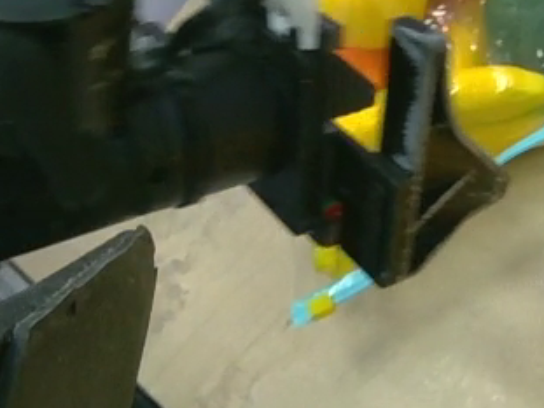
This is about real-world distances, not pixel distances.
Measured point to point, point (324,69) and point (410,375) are 22.4cm apart.
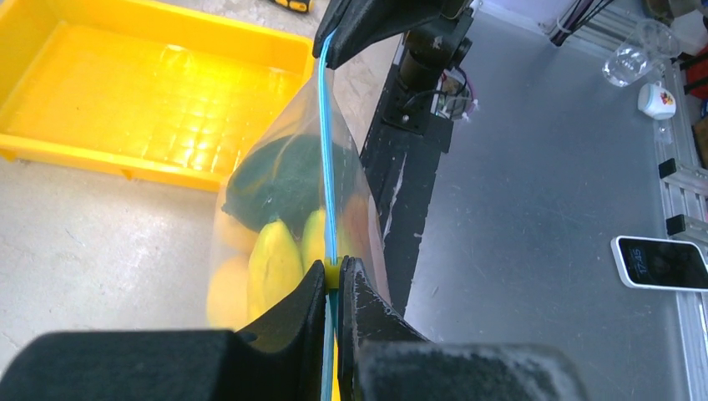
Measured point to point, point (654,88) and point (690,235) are 29.7cm apart.
